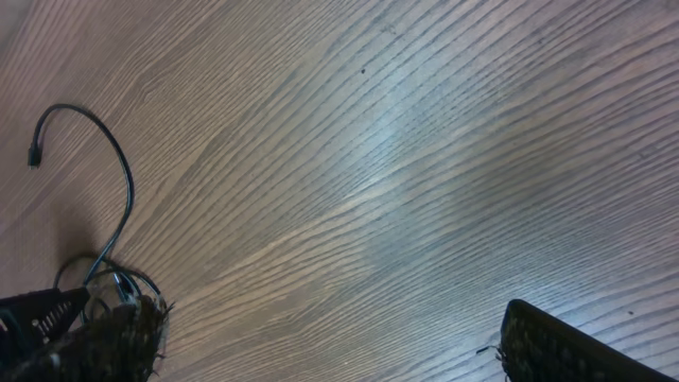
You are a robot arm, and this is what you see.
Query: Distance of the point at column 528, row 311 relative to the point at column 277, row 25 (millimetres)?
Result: Best guess: 295 millimetres.
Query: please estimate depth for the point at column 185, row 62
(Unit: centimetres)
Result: Approximately 33.7 centimetres.
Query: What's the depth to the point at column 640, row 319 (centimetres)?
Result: Somewhere near 25.4 centimetres.
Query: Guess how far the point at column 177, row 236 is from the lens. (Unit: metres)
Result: The point at column 177, row 236 sits about 0.380 metres away.
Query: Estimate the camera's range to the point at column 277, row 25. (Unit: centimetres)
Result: The point at column 277, row 25 sits about 30.1 centimetres away.
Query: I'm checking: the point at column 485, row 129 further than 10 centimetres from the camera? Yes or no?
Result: yes
